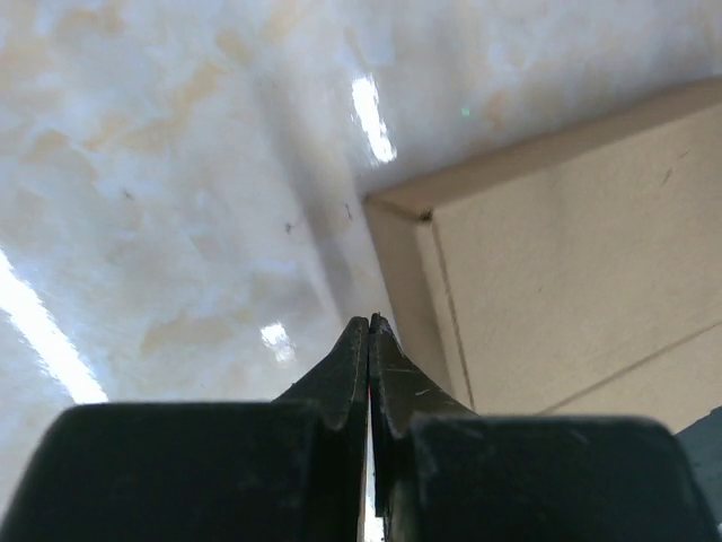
Operator: Tell me how far into the scene the spot at pixel <318, 272> sits, measured from the camera. Measure in mm.
Robot: 173 mm
Operator: Find the depth of the spot at pixel <10, 273>. Measure in mm.
Robot: 138 mm
Operator: How far does the spot at pixel <317, 298> lie from the point of view of this shot? Measure in mm.
Robot: 176 mm
Operator: I'd like the distance from the camera to the spot at pixel <449, 92>. Measure in mm.
Robot: 171 mm
Operator: What depth does the camera see the spot at pixel <164, 387> at? Measure in mm.
Robot: 165 mm
Operator: What's the depth of the spot at pixel <440, 67> in this frame? Measure in mm.
Robot: 167 mm
